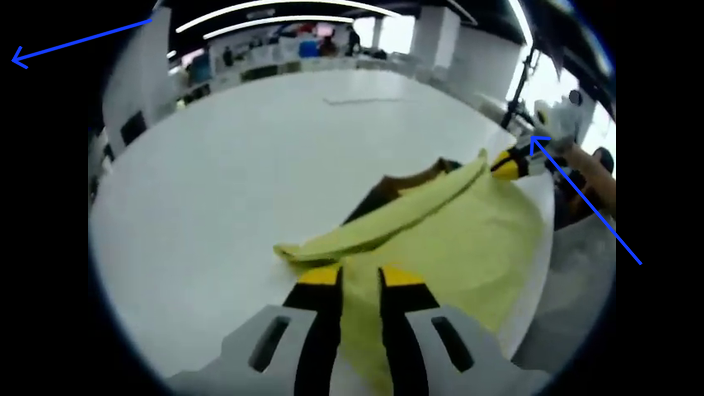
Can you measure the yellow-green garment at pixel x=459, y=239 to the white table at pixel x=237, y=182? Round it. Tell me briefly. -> I get 0.28 metres.
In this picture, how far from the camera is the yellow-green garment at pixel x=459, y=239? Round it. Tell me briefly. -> Depth: 0.17 metres.
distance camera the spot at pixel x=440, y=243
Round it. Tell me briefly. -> Looks like 0.16 metres.
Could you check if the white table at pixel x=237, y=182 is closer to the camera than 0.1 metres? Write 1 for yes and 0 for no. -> 0
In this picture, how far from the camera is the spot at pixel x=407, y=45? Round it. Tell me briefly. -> Approximately 3.38 metres.
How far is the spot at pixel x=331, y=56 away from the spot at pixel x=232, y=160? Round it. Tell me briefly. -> About 2.40 metres.
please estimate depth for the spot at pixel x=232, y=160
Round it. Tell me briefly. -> 0.22 metres.
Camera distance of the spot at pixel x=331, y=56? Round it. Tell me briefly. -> About 1.81 metres.
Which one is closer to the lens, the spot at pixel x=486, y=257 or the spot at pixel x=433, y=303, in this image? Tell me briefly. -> Looks like the spot at pixel x=433, y=303.
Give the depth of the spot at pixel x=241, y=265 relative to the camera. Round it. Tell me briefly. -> Roughly 0.12 metres.
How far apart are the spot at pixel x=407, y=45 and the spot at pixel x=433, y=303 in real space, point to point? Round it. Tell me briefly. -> The distance is about 5.39 metres.
